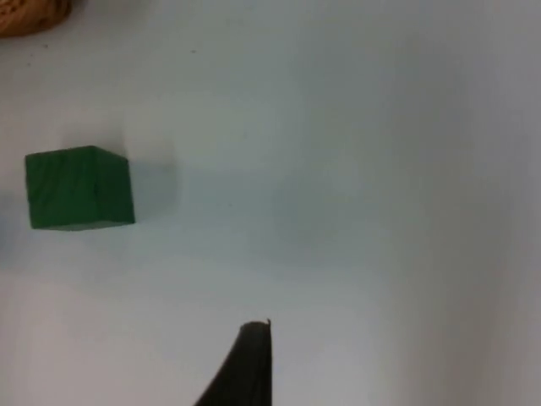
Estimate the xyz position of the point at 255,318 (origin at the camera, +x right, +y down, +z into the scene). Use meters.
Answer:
(-0.009, 0.069, 0.354)

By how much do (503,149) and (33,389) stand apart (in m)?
0.365

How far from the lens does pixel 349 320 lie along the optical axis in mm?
343

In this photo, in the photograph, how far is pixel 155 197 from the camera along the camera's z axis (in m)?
0.372

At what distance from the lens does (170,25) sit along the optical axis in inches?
14.89

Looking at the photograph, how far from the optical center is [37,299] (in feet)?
1.251

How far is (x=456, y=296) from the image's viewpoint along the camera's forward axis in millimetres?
333

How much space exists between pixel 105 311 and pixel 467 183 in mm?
265

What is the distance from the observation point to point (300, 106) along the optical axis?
0.358 meters

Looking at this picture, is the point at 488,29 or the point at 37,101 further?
the point at 37,101

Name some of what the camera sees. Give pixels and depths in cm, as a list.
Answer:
- green cube (79, 189): 33.0 cm

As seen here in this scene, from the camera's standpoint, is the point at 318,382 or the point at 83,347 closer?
the point at 318,382

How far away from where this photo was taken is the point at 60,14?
38.1 cm

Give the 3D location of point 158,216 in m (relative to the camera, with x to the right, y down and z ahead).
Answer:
(-0.080, -0.001, 0.370)

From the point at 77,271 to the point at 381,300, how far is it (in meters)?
0.218

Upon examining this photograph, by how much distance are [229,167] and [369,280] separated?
12.4 centimetres

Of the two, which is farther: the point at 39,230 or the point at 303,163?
the point at 39,230

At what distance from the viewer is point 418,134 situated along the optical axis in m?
0.344
